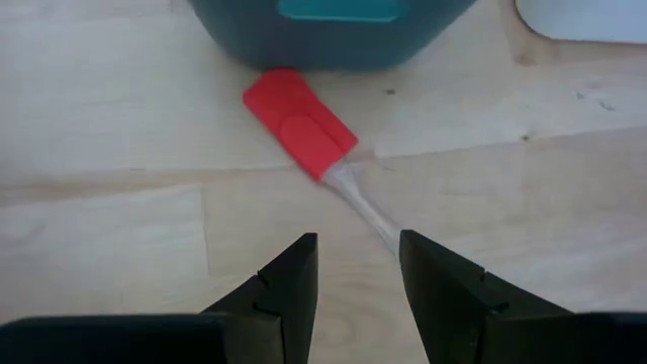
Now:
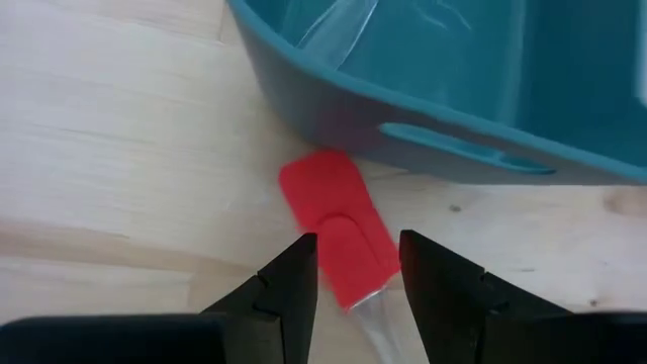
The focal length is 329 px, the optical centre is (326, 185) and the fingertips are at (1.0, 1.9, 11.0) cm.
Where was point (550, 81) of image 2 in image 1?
out of view
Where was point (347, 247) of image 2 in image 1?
[306, 133]
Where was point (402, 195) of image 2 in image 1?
[344, 91]
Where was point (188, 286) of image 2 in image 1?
[199, 192]
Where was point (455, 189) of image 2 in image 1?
[386, 77]
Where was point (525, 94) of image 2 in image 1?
out of view
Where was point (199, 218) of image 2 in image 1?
[193, 143]
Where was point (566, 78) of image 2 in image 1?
out of view
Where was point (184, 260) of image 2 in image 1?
[189, 175]
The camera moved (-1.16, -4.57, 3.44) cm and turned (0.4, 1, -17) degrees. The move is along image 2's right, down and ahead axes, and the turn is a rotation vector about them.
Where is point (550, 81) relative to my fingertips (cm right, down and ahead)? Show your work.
In image 1: out of view, so can't triangulate
Depth by eye ≈ 13.4 cm
Right of the camera ≈ 9.3 cm
Down from the camera ≈ -4.3 cm
From the fingertips = (right, down, depth) - fingertips = (9.3, -4.3, 13.4) - (1.0, 1.9, 11.0) = (8.3, -6.2, 2.4) cm
Between the fingers? no
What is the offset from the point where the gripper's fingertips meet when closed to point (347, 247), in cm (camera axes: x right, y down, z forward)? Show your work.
In image 1: (306, 133)
Lens distortion: small
Corrected for the turn = (306, 133) rotated by (-0.4, -1, 17) degrees = (316, 131)
Shift in y = 131 - 247 = -116 px
Pixels from centre = 131 - 185 = -54 px
Depth = (focal length × move down - pixels from centre × move ahead) / shift = (329 × (-4.57) - (-54) × 3.44) / (-116) = (-1503.53 - (-185.76)) / (-116) = -1317.77 / (-116) = 11.4 cm
Right of the camera = (x - centre x) × depth / focal length = (347 - 326) × 11.4 / 329 = 0.7 cm
Down from the camera = (y - centre y) × depth / focal length = (247 - 185) × 11.4 / 329 = 2.1 cm
From the fingertips = (right, down, depth) - fingertips = (0.7, 2.1, 11.4) - (1.0, 1.9, 11.0) = (-0.3, 0.2, 0.4) cm
Between the fingers? yes
